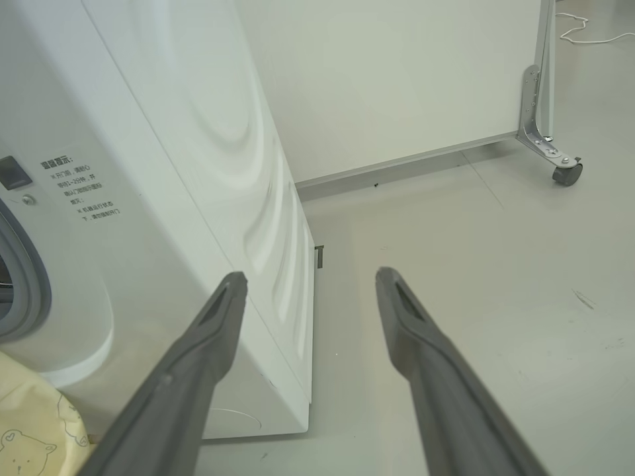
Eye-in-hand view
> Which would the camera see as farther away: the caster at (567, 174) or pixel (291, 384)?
The caster at (567, 174)
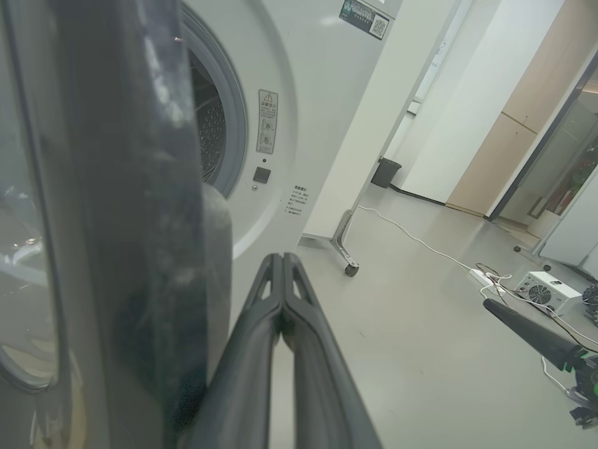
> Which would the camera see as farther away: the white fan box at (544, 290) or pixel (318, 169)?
The white fan box at (544, 290)
